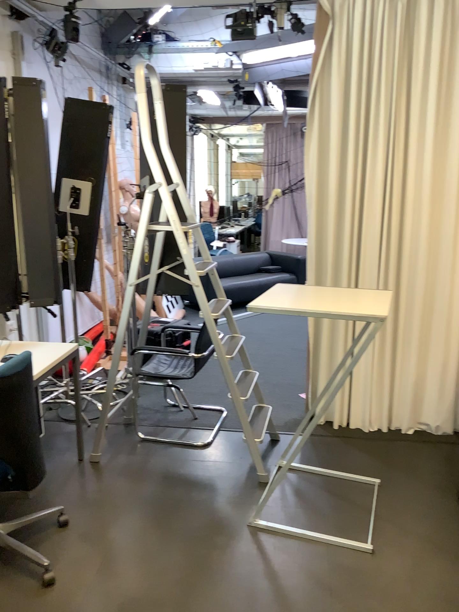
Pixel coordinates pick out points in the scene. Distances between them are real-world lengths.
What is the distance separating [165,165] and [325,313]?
1.35m

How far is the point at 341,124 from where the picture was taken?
3066 millimetres

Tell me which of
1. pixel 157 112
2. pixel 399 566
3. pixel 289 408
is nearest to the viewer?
pixel 399 566

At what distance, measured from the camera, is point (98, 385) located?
12.9 ft

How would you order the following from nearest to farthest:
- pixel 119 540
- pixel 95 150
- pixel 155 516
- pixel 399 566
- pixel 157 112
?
pixel 399 566, pixel 119 540, pixel 155 516, pixel 157 112, pixel 95 150

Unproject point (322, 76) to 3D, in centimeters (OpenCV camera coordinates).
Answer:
(56, -132, 302)

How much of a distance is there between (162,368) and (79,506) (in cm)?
121

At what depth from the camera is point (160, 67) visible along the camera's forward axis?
2.93 meters

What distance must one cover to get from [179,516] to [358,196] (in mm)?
2107

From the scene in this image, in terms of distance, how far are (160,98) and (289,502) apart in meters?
2.35

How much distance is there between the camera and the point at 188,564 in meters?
2.20

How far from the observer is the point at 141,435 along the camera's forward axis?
335cm

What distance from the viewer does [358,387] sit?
3389mm

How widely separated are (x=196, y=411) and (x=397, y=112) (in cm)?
240

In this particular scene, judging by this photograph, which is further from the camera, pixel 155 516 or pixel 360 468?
pixel 360 468

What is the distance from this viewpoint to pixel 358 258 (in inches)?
128

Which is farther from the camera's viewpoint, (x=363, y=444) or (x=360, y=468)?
(x=363, y=444)

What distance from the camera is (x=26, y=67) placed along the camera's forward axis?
3746 millimetres

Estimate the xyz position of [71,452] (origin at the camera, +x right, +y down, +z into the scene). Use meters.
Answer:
(-0.97, 0.94, 3.14)

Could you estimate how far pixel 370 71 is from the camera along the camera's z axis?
9.77ft

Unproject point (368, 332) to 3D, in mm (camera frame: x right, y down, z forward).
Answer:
(593, 140, 2160)

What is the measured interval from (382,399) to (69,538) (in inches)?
82.6
